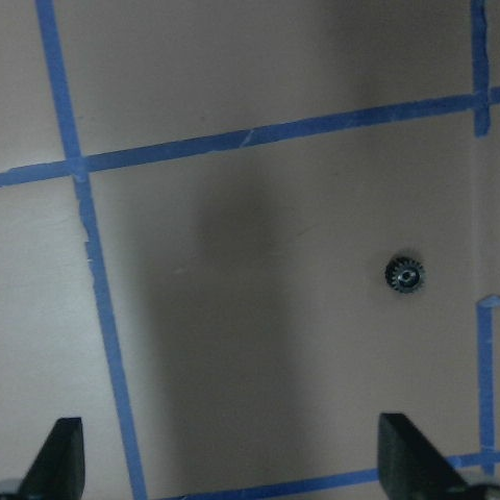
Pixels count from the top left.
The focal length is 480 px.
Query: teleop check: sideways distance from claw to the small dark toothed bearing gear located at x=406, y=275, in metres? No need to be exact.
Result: Just about 0.12 metres to the right.
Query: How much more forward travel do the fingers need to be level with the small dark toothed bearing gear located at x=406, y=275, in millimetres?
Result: Approx. 146 millimetres.
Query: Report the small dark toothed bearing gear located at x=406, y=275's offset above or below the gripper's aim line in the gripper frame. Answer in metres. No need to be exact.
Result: You'd move 0.03 metres up.
